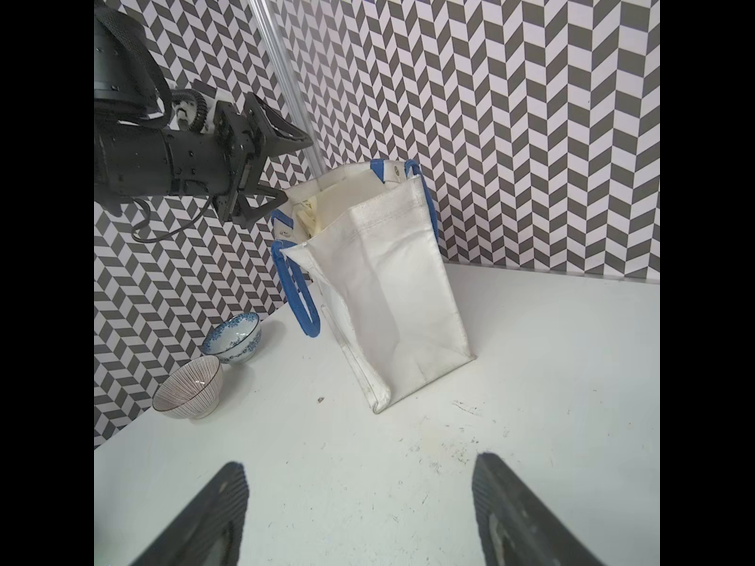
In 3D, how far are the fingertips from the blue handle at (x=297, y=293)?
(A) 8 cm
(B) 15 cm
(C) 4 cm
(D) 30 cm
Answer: D
